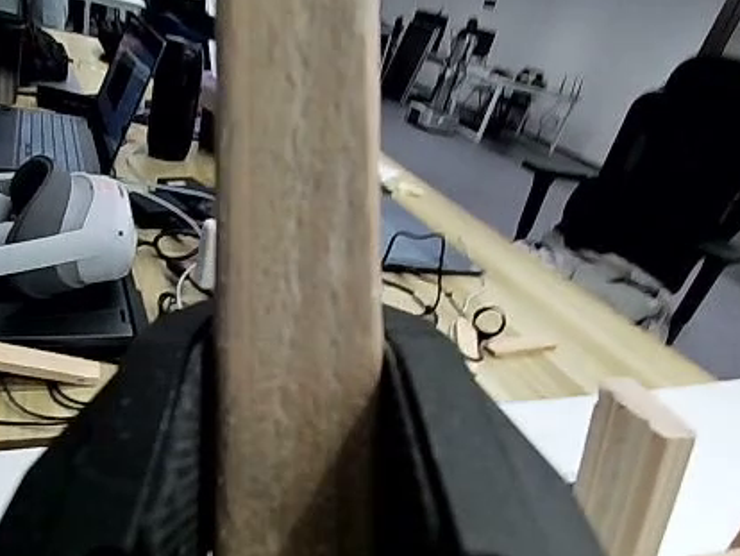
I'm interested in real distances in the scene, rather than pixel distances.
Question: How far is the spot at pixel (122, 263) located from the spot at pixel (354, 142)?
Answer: ~48.1 centimeters

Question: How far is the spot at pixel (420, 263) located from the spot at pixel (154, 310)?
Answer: ~48.6 centimeters

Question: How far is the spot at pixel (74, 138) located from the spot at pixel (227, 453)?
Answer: ~107.1 centimeters

